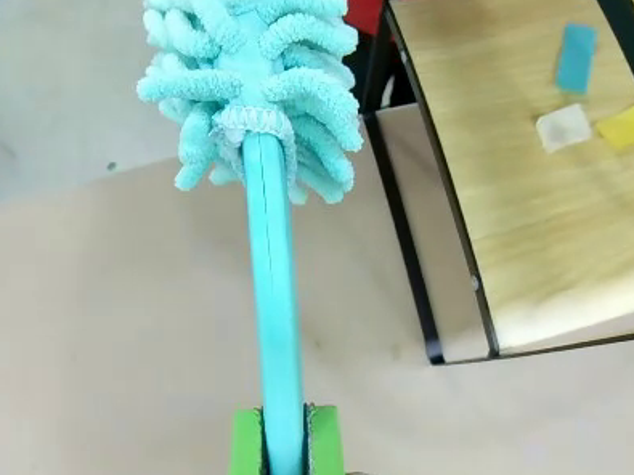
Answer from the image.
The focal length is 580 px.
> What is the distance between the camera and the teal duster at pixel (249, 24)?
0.138 metres
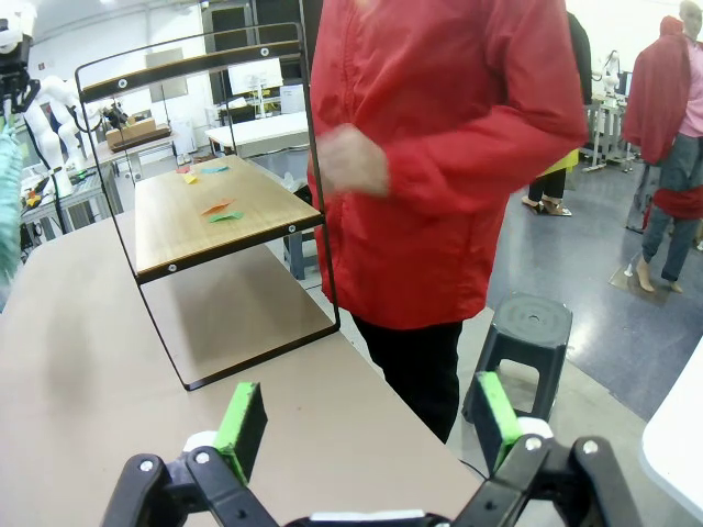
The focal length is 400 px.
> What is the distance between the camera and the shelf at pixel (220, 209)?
0.463 metres
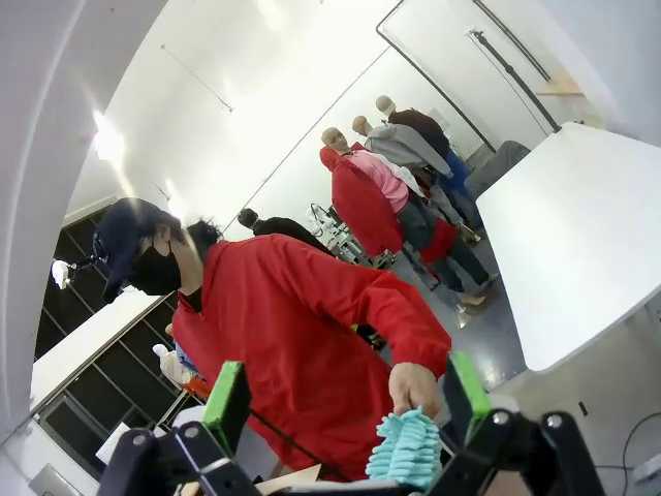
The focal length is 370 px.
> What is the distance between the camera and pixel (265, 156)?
5.030 metres
